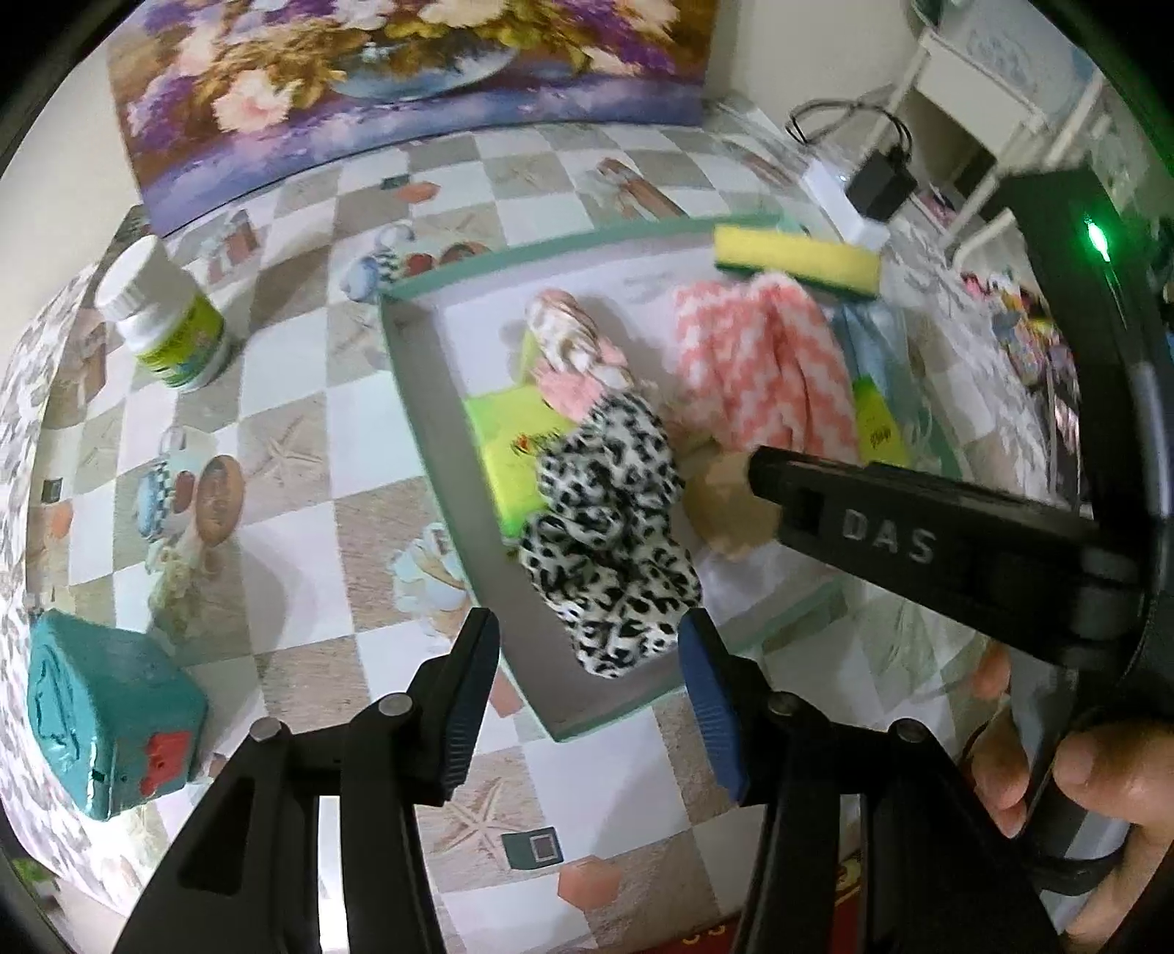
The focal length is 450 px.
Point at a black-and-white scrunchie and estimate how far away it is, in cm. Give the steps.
Pixel: (605, 561)
Endpoints: (563, 439), (672, 647)
Size in pixels = √((672 − 563)² + (647 − 439)²) = 235 px
Actual size ≈ 8.0 cm
Depth = focal length × actual size / size in pixels = 450 × 8.0 / 235 = 15.3 cm
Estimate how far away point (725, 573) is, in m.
0.21
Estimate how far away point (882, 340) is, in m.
0.22
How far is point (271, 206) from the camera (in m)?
0.26
